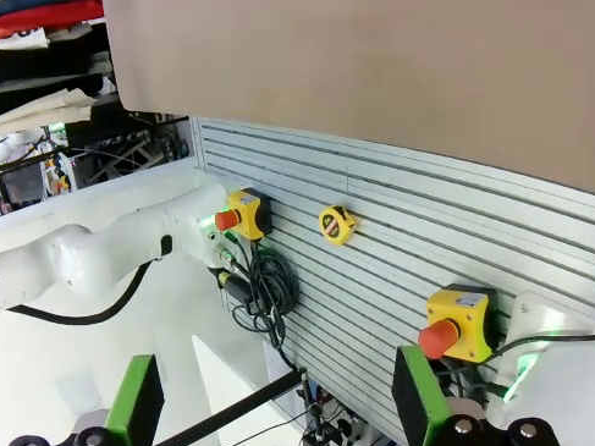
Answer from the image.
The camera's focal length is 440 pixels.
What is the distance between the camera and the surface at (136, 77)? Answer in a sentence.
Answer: From where the picture was taken, the surface at (136, 77) is about 844 mm away.
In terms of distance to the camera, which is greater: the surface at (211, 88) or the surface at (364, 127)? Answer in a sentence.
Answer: When the surface at (211, 88) and the surface at (364, 127) are compared by camera distance, the farther is the surface at (211, 88).
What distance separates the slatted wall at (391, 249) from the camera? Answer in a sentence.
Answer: The camera is separated from the slatted wall at (391, 249) by 645 mm.
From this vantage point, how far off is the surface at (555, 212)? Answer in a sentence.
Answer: The surface at (555, 212) is at a depth of 419 mm.
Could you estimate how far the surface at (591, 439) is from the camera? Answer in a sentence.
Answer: The surface at (591, 439) is at a depth of 339 mm.
